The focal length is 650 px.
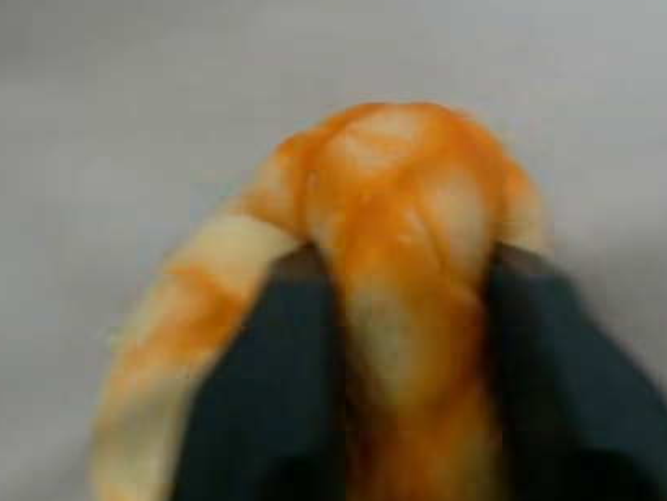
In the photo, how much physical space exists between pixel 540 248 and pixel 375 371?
47 millimetres

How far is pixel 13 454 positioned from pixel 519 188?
0.307ft

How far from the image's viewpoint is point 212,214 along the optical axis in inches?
4.93

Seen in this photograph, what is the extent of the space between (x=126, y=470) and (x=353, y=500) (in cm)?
3.2

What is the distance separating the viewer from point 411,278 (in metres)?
0.076

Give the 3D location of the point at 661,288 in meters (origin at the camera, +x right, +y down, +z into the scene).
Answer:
(0.056, 0.006, 0.109)

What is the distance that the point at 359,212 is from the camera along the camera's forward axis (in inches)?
3.25

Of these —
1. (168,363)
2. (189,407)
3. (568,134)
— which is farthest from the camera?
(568,134)

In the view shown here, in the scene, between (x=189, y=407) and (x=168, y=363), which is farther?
(x=168, y=363)

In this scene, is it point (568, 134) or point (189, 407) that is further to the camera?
point (568, 134)

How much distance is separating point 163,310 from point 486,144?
0.184 ft

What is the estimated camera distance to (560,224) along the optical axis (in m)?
0.117

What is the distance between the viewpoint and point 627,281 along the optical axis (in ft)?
0.362

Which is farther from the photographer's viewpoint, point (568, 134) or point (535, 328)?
point (568, 134)

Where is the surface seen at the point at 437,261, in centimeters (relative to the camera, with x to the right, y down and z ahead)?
(1.3, 0.1, 7.9)

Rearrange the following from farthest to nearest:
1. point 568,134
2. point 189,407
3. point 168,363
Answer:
point 568,134 > point 168,363 > point 189,407

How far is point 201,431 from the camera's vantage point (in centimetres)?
6.4

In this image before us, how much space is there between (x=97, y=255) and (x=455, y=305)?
0.076m

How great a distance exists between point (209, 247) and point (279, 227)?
0.012 meters

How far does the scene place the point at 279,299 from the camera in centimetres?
7.5

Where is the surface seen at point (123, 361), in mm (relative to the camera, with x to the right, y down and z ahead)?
(-32, 17, 100)

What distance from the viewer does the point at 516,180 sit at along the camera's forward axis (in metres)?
0.111

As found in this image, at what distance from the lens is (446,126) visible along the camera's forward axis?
0.094m
